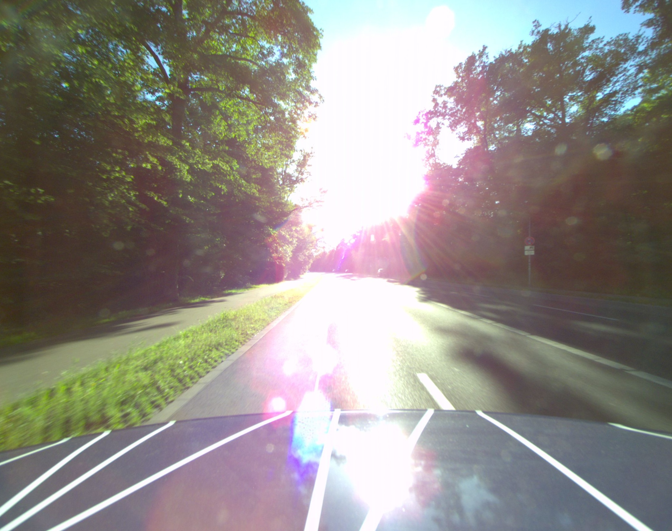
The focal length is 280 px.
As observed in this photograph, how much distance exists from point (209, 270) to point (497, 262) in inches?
1057

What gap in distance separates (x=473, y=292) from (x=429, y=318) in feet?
30.0

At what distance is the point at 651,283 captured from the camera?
13618 mm

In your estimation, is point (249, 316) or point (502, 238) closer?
point (249, 316)

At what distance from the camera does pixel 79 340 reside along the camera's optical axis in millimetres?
6876

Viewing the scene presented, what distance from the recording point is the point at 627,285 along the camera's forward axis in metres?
14.9

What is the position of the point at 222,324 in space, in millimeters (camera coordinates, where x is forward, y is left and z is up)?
(8386, 3457, -1794)

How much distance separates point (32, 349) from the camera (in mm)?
6159

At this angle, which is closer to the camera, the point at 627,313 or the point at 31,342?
the point at 31,342

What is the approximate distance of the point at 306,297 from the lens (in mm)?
16957

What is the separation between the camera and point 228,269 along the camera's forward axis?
22516 mm

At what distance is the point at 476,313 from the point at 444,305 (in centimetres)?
199

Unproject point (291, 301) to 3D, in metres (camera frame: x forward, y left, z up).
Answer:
(14.46, 2.34, -1.90)

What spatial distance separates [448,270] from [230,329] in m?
37.5

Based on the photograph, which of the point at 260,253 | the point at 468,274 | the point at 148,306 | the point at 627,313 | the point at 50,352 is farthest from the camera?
the point at 468,274

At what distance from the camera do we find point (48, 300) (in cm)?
978

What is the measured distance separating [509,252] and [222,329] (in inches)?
1159

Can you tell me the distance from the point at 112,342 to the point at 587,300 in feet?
54.5

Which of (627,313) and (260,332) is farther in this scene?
(627,313)

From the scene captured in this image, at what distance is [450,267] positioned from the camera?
1503 inches

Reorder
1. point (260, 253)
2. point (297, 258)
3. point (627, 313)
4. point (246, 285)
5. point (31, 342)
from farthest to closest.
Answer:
point (297, 258) → point (260, 253) → point (246, 285) → point (627, 313) → point (31, 342)

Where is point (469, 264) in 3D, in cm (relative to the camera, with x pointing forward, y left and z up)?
(3093, -1502, 4)

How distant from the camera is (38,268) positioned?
6.51 meters
